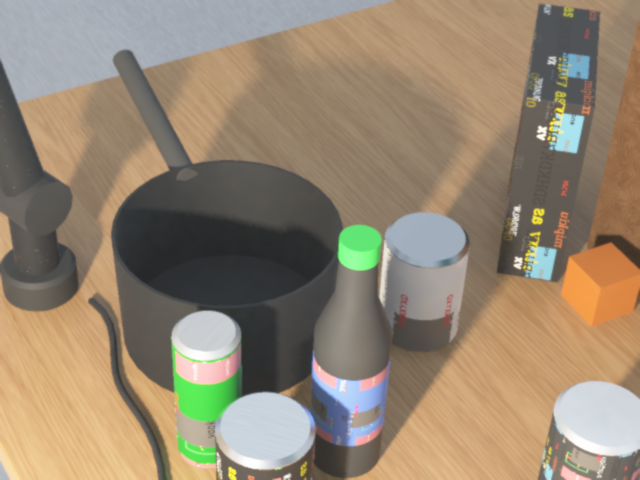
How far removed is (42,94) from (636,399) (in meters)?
2.12

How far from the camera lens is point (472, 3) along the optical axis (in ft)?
5.37

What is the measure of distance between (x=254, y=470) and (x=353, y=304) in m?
0.14

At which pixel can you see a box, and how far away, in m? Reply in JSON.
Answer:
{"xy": [550, 141], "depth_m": 1.122}

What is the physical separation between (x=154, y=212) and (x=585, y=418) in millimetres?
442

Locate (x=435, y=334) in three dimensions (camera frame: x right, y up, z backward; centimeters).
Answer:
(10.3, -8.4, -112.7)

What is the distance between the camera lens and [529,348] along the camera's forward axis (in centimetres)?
115.3

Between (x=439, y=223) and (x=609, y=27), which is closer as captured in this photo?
(x=439, y=223)

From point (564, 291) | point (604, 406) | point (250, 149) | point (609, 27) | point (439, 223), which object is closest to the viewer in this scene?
point (604, 406)

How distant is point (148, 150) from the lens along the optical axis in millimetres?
1365

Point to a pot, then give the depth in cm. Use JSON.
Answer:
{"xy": [222, 255], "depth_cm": 123.0}

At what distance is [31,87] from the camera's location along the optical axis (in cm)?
285.6

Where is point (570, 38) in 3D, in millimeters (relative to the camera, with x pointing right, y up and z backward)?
(234, 189, -1179)

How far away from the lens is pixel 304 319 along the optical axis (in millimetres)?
1059

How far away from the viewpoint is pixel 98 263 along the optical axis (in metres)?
1.22

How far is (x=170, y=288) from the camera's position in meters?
1.19

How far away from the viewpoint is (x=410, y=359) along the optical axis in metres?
1.14

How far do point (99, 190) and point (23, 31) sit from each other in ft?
6.08

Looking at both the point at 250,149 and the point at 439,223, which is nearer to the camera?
the point at 439,223
